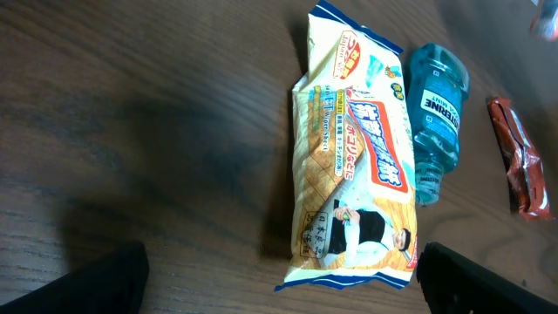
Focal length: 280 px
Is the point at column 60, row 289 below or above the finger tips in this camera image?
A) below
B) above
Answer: A) below
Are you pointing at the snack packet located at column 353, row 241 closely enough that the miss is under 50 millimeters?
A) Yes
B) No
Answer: B) No
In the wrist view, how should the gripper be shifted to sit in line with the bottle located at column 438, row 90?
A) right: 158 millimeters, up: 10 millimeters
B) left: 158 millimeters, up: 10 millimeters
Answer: A) right: 158 millimeters, up: 10 millimeters
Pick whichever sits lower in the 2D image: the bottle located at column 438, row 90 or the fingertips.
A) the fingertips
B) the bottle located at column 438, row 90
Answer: A) the fingertips
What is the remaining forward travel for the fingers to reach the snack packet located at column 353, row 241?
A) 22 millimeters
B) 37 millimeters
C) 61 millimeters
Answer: C) 61 millimeters
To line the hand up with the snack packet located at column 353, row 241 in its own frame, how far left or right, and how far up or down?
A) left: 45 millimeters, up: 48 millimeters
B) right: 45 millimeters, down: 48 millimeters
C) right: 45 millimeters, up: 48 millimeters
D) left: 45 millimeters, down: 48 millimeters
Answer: B) right: 45 millimeters, down: 48 millimeters
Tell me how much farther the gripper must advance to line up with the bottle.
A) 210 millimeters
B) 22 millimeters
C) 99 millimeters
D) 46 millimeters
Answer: A) 210 millimeters
